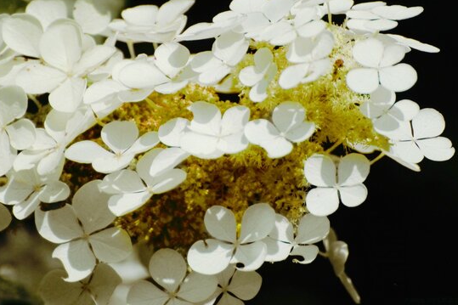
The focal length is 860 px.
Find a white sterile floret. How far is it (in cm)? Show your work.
Pixel: (63, 65)
Opposite edges: (44, 93), (82, 33)
Apparent span = sqrt((82 - 44)^2 + (93 - 33)^2) = 71 px
Real span: about 2.6 cm
Depth = focal length * real span / apparent span = 860 * 2.6 / 71 = 31.5 cm
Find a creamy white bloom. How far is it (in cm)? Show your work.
Pixel: (84, 233)
Opposite edges: (66, 205), (103, 262)
Apparent span = sqrt((103 - 66)^2 + (262 - 205)^2) = 68 px
Real span: about 2.5 cm
Depth = focal length * real span / apparent span = 860 * 2.5 / 68 = 31.6 cm
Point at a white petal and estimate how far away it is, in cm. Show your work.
Pixel: (92, 207)
Opposite edges: (86, 183), (98, 229)
Apparent span = sqrt((98 - 86)^2 + (229 - 183)^2) = 48 px
Real span: about 1.8 cm
Depth = focal length * real span / apparent span = 860 * 1.8 / 48 = 32.2 cm
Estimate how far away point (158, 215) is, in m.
0.339
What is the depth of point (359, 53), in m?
0.313
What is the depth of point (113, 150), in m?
0.318
